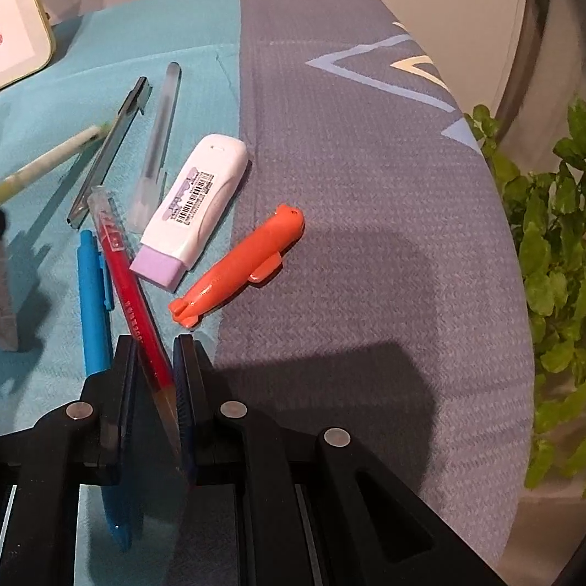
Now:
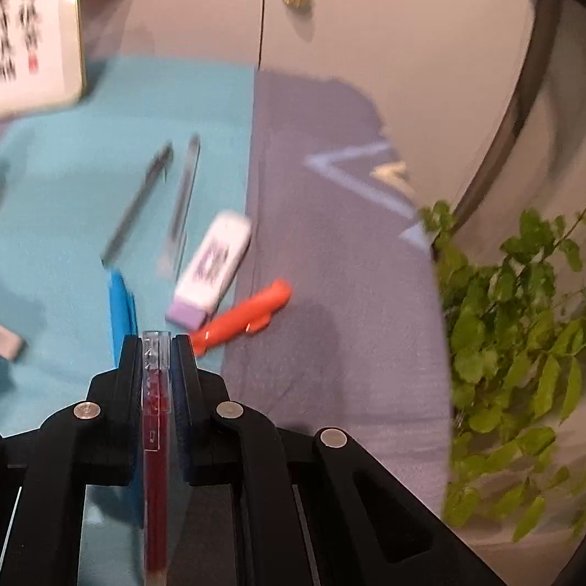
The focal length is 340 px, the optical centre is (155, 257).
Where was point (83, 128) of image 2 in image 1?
[57, 85]
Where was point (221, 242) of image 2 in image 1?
[203, 171]
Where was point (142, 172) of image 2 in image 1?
[115, 115]
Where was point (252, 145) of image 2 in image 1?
[241, 59]
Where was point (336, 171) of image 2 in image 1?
[348, 71]
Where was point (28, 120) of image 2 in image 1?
[4, 93]
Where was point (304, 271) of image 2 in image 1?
[321, 192]
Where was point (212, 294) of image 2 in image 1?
[190, 235]
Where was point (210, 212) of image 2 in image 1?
[194, 141]
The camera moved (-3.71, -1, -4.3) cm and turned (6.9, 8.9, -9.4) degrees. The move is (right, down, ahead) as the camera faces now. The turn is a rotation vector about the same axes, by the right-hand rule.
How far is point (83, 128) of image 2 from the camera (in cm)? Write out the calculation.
In image 1: (57, 85)
Lens distortion: too large to triangulate
Depth by eye ≈ 32.0 cm
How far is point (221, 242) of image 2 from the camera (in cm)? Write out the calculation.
In image 1: (203, 171)
Lens distortion: small
Without the rotation = (203, 171) rotated by (-6.9, -8.9, 9.4) degrees = (159, 219)
Disparity in x = 159 − 221 = -62 px
Pixels from centre = 159 − 155 = 4 px
Depth = (focal length × move right − pixels from centre × move ahead) / disparity = (340 × (-3.71) − 4 × (-4.3)) / (-62) = (-1261.4 − (-17.2)) / (-62) = -1244.2 / (-62) = 20.1 cm
